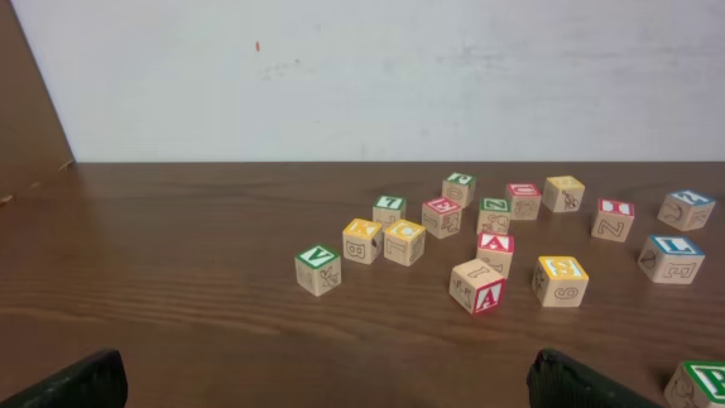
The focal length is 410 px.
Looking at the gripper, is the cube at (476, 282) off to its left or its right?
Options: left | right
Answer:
right
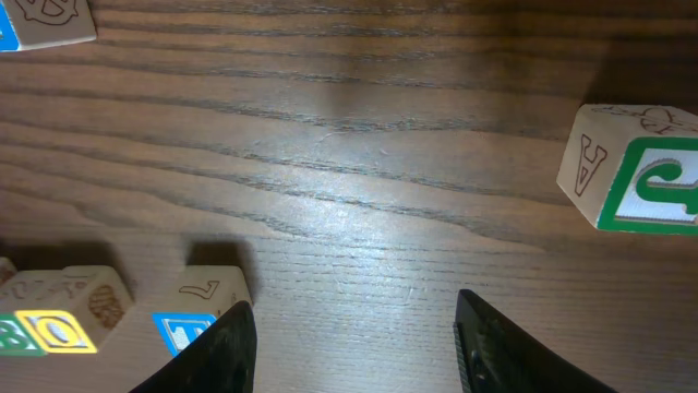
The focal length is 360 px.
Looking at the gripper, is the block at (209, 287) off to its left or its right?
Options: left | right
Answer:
left
